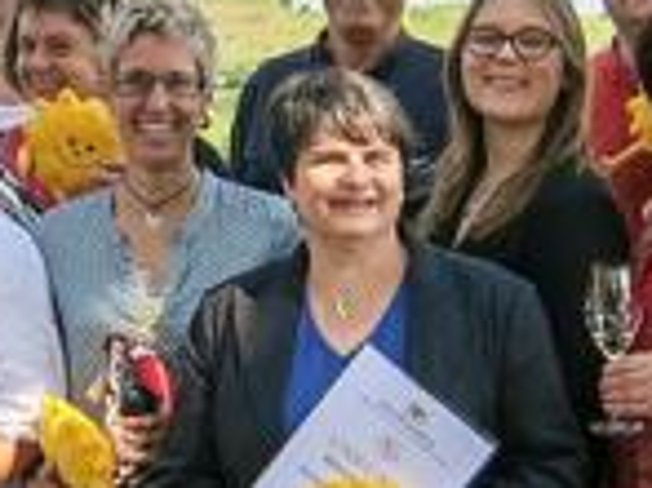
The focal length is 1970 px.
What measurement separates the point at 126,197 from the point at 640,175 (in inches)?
49.1

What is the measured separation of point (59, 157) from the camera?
495 cm

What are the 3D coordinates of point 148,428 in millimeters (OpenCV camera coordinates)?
(-379, 393, 4178)

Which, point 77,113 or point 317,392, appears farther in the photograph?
point 77,113

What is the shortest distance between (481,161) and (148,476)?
110 cm

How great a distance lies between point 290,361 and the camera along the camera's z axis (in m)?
4.01

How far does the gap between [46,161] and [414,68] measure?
1470 millimetres

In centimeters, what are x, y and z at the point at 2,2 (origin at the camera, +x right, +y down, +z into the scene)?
(-103, -77, 627)

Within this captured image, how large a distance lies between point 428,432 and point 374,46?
2343mm

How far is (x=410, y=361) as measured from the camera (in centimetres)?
397

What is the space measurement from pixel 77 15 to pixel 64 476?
60.0 inches

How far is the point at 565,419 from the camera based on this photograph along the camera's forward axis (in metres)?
4.03

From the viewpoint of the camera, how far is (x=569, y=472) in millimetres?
3998

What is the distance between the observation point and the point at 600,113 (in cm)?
519

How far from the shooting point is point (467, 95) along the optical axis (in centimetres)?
448

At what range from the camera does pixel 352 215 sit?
3944 mm

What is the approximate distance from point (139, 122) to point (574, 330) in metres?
1.09

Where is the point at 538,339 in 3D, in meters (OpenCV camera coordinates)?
(0.43, 0.19, 4.01)

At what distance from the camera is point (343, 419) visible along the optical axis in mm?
3936
